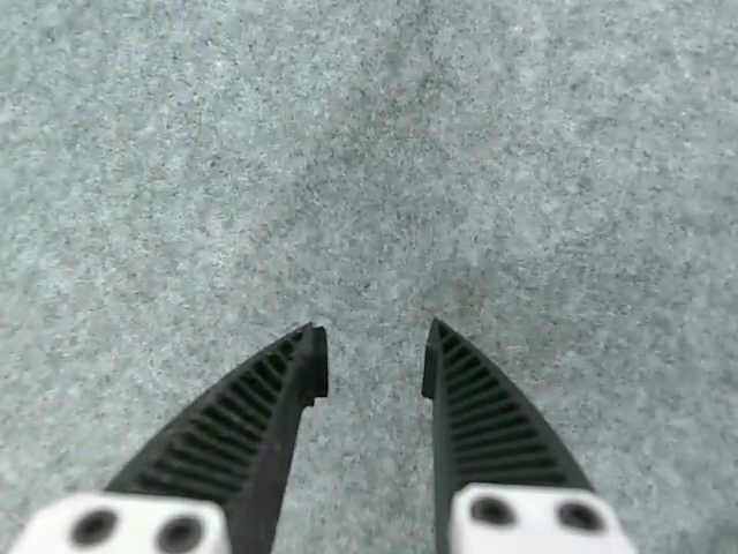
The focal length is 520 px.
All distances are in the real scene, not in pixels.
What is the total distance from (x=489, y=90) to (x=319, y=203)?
0.064m

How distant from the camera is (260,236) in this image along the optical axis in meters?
0.168

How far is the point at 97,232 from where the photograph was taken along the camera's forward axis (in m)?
0.175

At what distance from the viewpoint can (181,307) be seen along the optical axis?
16.8 centimetres

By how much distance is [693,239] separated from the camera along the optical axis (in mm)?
159

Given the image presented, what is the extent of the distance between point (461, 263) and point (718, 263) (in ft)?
0.250

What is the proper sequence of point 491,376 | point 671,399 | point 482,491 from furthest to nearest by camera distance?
point 671,399 > point 491,376 > point 482,491

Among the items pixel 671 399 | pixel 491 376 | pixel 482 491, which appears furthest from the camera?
pixel 671 399

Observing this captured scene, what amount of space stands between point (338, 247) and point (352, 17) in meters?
0.075

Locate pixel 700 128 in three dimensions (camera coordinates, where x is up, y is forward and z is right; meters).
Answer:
(0.043, 0.161, 0.104)

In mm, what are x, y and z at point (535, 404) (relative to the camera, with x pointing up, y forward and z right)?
(-40, 157, 52)

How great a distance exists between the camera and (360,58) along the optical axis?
16.9cm

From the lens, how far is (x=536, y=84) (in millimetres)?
166

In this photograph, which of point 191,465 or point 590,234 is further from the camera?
point 590,234

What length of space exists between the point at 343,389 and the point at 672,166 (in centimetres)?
12.2

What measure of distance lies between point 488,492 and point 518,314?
8.9cm

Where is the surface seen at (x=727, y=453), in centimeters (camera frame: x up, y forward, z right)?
(-5.3, 15.1, 10.6)

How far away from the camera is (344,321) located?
0.163 meters

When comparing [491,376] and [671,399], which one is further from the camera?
[671,399]

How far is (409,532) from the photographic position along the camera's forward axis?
6.11 inches

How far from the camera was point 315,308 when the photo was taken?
6.45 inches

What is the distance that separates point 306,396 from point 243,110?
0.100 m
